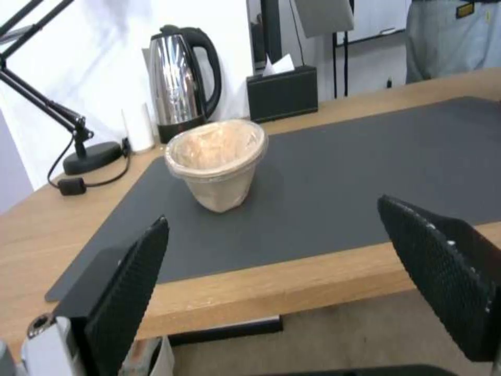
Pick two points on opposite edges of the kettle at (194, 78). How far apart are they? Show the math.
Physical span ≈ 20.0 cm
Edge pixels: (150, 86), (221, 74)
Span in pixels = sqrt((221 - 150)^2 + (86 - 74)^2) = 72 px
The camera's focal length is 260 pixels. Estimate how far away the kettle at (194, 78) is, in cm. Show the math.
Distance from the camera = focal length * physical span / span in pixels = 260 * 20.0 / 72 = 72.2 cm
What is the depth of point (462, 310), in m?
0.08
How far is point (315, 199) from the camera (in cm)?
33.9
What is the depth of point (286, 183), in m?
0.39
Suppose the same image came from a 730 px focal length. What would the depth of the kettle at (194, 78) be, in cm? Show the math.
Distance from the camera = focal length * physical span / span in pixels = 730 * 20.0 / 72 = 202.8 cm
